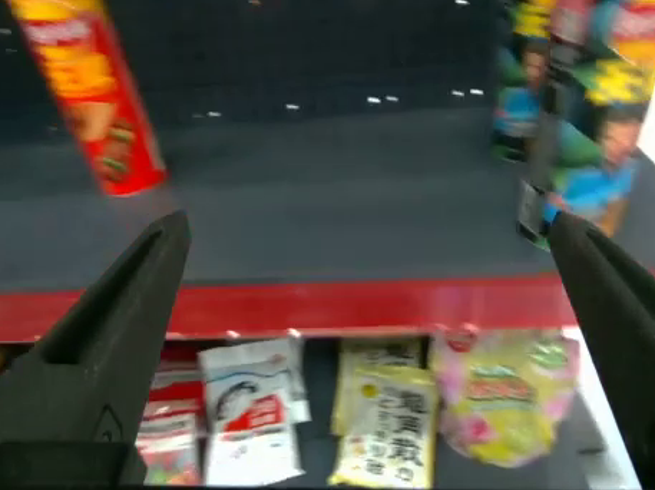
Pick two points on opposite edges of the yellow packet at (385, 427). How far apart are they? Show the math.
Physical span ≈ 11.8 cm
Endpoints: (348, 425), (434, 430)
Span in pixels = √((434 − 348)² + (430 − 425)²) = 86 px
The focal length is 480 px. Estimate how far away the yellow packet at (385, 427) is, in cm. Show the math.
Depth = focal length × physical span / span in pixels = 480 × 11.8 / 86 = 65.9 cm
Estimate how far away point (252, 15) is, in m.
0.51
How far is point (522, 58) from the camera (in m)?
0.38
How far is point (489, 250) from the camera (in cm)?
33.8
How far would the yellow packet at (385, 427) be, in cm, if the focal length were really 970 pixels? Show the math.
Depth = focal length × physical span / span in pixels = 970 × 11.8 / 86 = 133.1 cm
